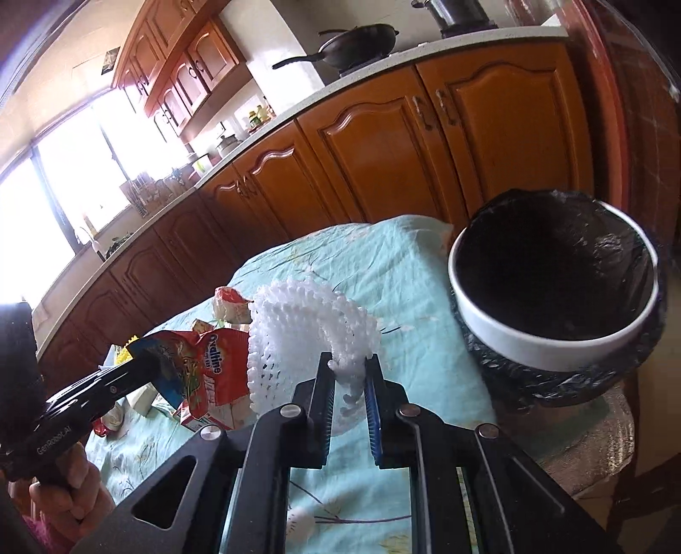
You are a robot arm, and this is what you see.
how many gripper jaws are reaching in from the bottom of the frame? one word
Two

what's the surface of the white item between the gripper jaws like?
It has a bumpy, open mesh-like texture.

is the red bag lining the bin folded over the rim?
The bag is folded over the rim, but it's black, not red.

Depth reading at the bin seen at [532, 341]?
The depth at the bin seen at [532, 341] is 126 millimetres.

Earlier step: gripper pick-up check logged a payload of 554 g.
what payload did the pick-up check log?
It logged 554 g.

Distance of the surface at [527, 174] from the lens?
The distance between the lens and the surface at [527, 174] is 575 millimetres.

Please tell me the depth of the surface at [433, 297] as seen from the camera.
Measured from the camera, the surface at [433, 297] is 232 millimetres away.

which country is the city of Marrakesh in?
Morocco

